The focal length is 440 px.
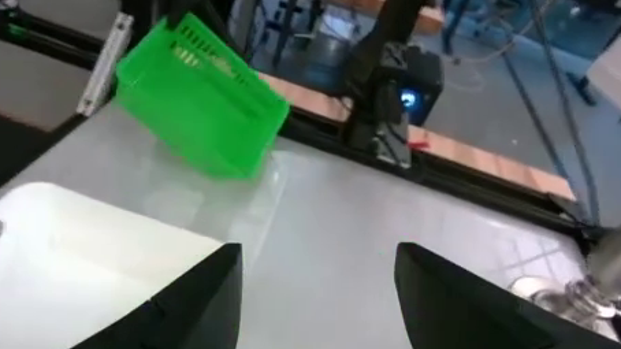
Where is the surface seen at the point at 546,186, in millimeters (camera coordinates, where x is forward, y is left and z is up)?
(780, -403, -22)

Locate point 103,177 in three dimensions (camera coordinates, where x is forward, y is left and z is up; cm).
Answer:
(51.2, 24.2, -0.3)

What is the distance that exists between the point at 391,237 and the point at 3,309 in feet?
1.386

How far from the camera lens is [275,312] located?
1.419 feet

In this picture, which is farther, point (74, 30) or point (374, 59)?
point (74, 30)

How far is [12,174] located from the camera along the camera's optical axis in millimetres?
472

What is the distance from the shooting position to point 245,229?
51.1 cm

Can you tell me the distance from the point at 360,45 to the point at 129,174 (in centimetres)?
34.6

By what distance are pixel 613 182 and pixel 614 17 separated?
2059 mm

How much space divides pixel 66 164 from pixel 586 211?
77.5 cm

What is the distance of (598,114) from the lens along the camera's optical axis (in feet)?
13.360

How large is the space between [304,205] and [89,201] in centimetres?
27.5

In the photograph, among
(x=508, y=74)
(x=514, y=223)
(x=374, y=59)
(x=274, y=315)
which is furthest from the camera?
(x=508, y=74)

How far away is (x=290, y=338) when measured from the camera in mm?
414

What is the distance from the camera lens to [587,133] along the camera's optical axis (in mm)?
3585

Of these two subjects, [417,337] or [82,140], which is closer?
[417,337]

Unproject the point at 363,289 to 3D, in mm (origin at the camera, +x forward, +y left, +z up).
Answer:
(489, -57, -126)

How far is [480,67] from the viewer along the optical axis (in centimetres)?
400.6

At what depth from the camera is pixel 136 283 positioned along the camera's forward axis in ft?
1.324

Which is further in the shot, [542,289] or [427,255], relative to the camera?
[542,289]

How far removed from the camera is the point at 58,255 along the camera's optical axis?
396 mm

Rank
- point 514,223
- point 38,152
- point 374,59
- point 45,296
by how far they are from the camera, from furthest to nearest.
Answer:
point 514,223, point 374,59, point 38,152, point 45,296

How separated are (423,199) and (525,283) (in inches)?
7.53
